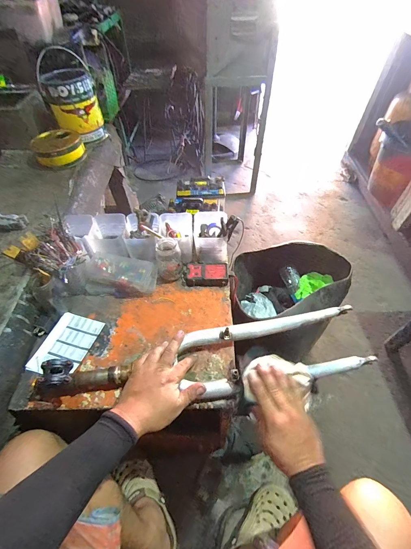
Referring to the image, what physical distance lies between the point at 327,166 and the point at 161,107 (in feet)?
4.159

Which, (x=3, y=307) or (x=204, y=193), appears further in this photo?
(x=204, y=193)

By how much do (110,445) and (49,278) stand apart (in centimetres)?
36.7

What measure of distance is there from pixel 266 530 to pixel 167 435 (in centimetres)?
37.3

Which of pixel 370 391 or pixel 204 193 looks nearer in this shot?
pixel 370 391

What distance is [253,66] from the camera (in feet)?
4.070

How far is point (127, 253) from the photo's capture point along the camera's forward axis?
73.1 cm

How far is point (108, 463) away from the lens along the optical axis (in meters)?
0.395

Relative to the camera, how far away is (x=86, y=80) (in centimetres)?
94.8

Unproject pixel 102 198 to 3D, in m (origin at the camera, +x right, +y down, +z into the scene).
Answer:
(-0.383, -0.280, 1.021)

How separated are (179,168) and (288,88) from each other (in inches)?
43.46

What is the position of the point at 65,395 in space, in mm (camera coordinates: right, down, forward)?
(-277, 239, 544)

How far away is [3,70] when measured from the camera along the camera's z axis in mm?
1039

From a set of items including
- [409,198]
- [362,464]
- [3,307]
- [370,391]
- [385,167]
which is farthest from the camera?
[385,167]

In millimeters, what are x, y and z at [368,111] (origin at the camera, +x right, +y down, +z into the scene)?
(1053, -1050, 1776)

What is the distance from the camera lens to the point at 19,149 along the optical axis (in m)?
1.083

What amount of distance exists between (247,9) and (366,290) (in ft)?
4.226

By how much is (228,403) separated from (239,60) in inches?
54.54

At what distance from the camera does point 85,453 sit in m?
0.377

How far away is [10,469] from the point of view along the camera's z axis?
45.1cm

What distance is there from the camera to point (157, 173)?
6.180 ft

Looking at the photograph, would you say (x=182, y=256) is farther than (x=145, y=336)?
Yes

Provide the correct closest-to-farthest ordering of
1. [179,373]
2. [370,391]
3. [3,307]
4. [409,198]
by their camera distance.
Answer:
[179,373]
[3,307]
[370,391]
[409,198]
